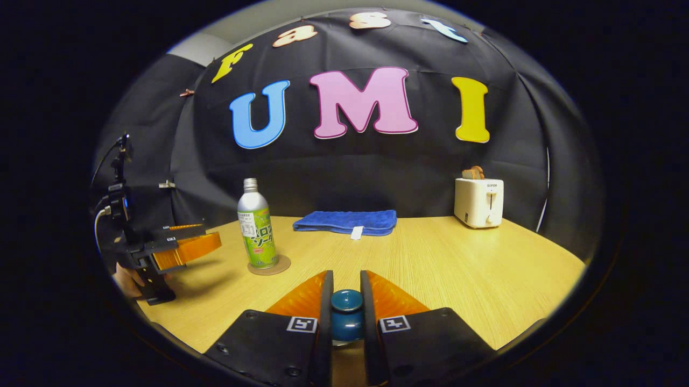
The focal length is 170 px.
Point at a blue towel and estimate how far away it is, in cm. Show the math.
Position in the image: (321, 221)
Edge pixels: (293, 224), (395, 222)
Size in the image = √((395 - 293)² + (224 - 222)²) = 102 px
Actual size ≈ 35.6 cm
Depth = focal length × actual size / size in the image = 170 × 35.6 / 102 = 59.3 cm
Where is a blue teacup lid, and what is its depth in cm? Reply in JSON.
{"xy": [345, 300], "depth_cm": 9.4}
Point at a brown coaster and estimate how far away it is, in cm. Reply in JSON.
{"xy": [283, 261], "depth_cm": 32.9}
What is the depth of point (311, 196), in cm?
70.0
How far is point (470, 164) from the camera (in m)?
0.538
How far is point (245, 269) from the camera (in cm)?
28.3
